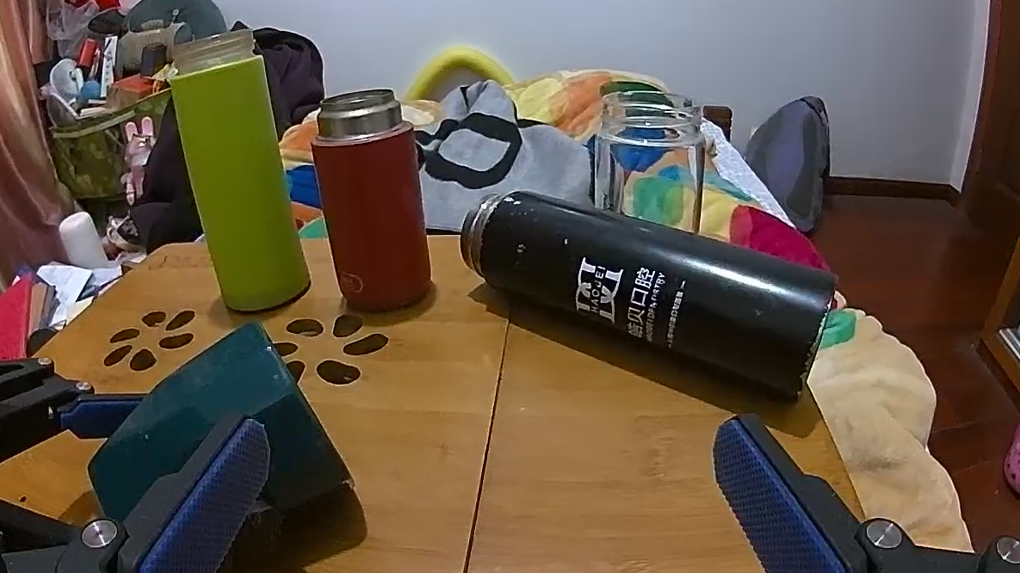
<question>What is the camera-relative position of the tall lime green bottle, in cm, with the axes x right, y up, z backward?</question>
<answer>(-15.4, 9.9, -27.4)</answer>
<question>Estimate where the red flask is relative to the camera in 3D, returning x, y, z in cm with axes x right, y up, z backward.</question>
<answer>(-6.7, 6.6, -27.7)</answer>
